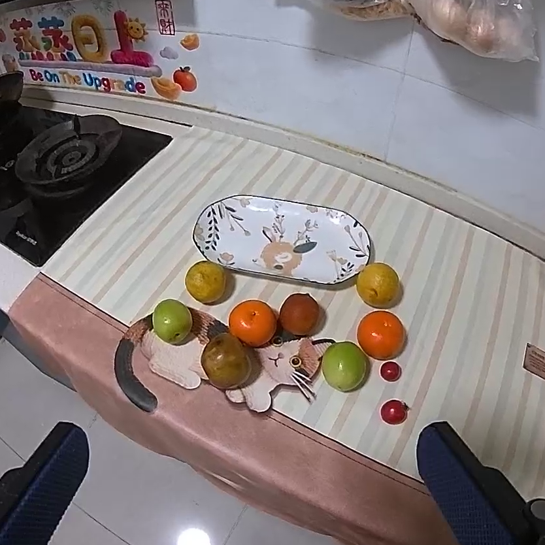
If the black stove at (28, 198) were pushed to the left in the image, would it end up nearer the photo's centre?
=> no
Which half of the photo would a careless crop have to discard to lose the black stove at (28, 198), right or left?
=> left
